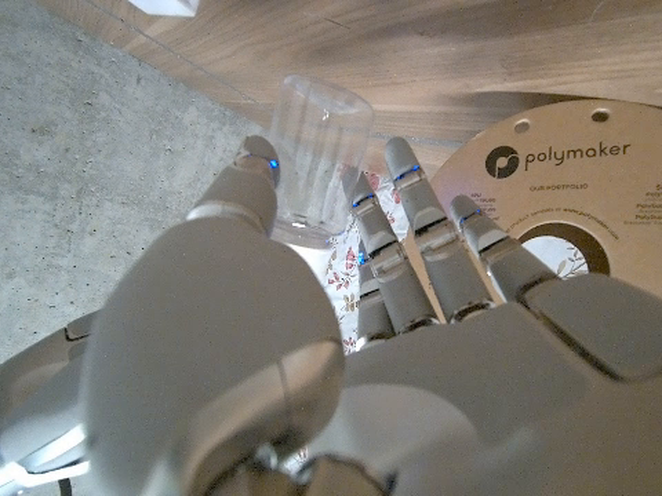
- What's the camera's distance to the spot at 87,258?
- 0.710 m
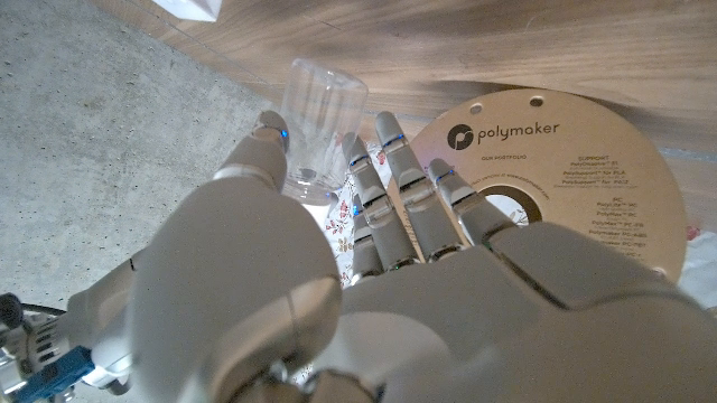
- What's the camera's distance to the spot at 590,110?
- 0.176 m
